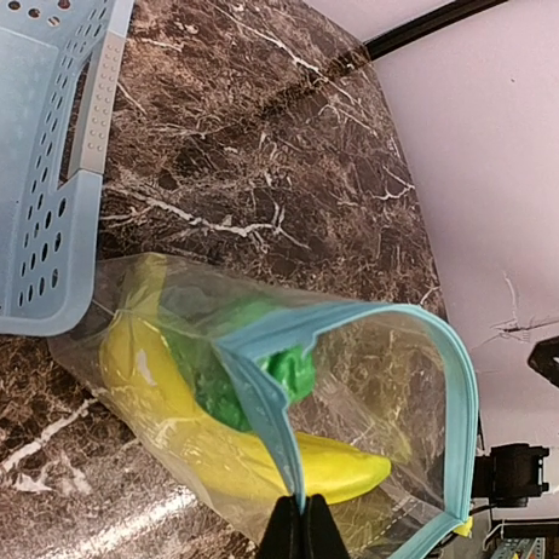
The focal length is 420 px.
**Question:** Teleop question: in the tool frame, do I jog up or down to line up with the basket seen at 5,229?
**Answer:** In the gripper's own frame, pointing straight at the basket seen at 5,229 requires the gripper to move up.

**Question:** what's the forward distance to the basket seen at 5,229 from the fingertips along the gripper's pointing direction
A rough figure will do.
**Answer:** The basket seen at 5,229 is 12 centimeters ahead.

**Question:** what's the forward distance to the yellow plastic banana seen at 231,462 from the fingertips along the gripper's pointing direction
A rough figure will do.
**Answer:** The yellow plastic banana seen at 231,462 is 4 centimeters ahead.

